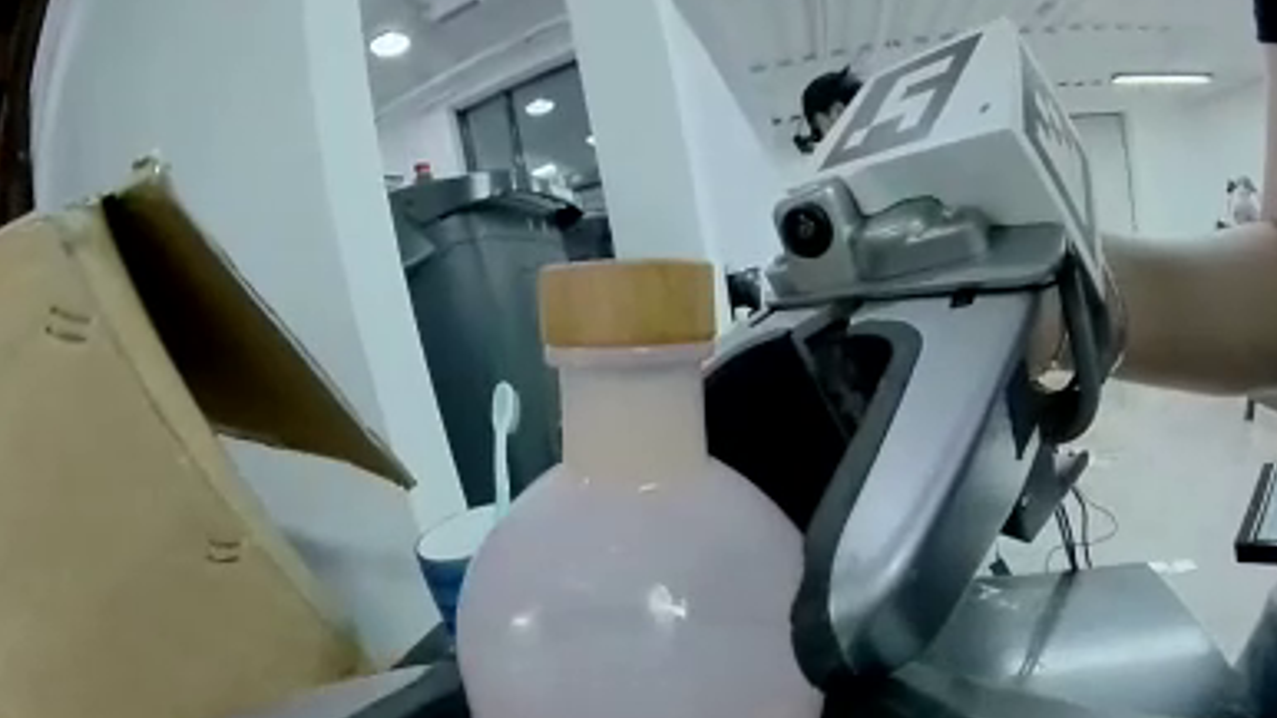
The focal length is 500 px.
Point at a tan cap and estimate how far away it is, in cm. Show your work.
Location: (630, 302)
Edges: (540, 302), (712, 302)
Size in the image = 712 − 540 = 172 px
Physical size ≈ 2.4 cm
Distance = focal length × physical size / size in the image = 500 × 2.4 / 172 = 7.0 cm
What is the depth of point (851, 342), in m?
0.128
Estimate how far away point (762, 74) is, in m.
3.882
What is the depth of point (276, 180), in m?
0.527
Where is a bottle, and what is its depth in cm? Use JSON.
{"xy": [646, 706], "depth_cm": 6.2}
